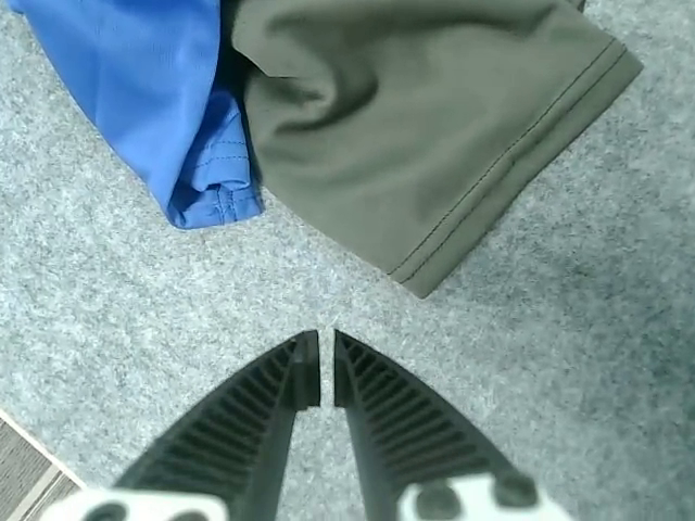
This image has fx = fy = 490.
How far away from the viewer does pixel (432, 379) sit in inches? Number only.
9.3
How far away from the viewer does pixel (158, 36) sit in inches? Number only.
7.6
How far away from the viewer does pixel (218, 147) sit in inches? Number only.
8.5
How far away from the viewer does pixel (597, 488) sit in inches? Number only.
9.2
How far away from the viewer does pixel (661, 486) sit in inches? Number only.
9.1
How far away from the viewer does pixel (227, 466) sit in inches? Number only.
3.2
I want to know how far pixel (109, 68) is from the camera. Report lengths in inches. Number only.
8.0
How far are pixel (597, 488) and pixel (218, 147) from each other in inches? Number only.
9.3
